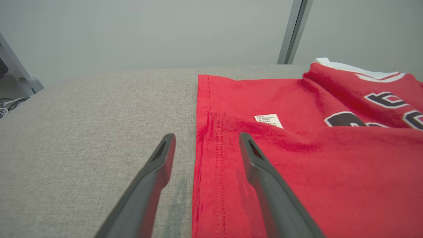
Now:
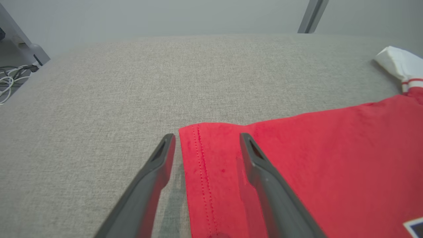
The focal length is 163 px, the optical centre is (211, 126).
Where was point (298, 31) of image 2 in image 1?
[277, 62]
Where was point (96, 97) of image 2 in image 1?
[75, 119]
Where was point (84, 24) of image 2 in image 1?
[81, 61]
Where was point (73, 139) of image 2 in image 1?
[44, 158]
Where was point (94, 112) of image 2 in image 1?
[70, 134]
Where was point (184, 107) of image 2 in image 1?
[156, 127]
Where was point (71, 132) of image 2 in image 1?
[44, 152]
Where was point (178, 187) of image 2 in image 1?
hidden
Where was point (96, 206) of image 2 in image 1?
[52, 222]
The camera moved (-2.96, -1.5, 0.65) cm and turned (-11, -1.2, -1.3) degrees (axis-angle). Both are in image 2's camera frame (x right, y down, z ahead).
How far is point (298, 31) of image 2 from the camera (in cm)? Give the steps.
Match in image 1: (277, 62)
Lens distortion: small
Without the rotation = (277, 62) rotated by (11, 1.2, 1.3) degrees = (290, 23)
Disparity in x = 290 - 298 = -8 px, too small to triangulate
Estimated depth: about 56.1 cm
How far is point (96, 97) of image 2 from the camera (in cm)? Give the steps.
Match in image 1: (75, 119)
Lens distortion: too large to triangulate
Estimated depth: about 19.2 cm
